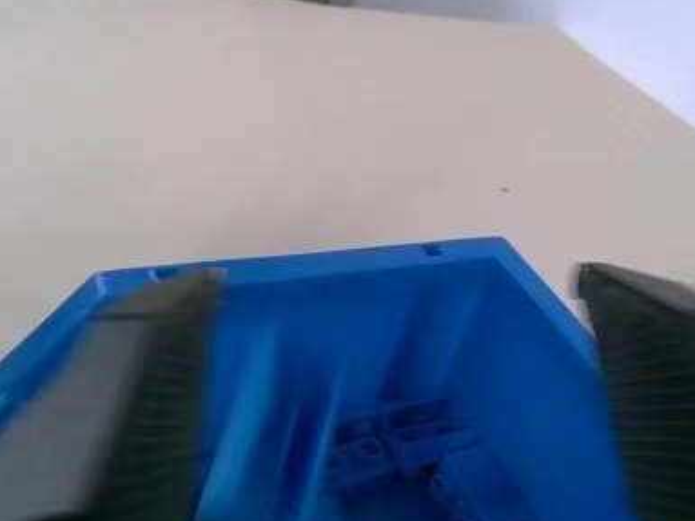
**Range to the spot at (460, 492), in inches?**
The depth of the spot at (460, 492) is 9.5 in.

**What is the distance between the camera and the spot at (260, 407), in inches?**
The distance from the camera to the spot at (260, 407) is 8.7 in.

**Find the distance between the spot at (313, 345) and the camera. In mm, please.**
Along the camera's viewing axis, the spot at (313, 345) is 224 mm out.

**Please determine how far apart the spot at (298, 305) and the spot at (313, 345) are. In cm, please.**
The straight-line distance between the spot at (298, 305) and the spot at (313, 345) is 1.8 cm.

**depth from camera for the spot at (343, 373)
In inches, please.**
In camera coordinates, the spot at (343, 373) has a depth of 9.4 in.

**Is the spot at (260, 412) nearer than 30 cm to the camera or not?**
Yes

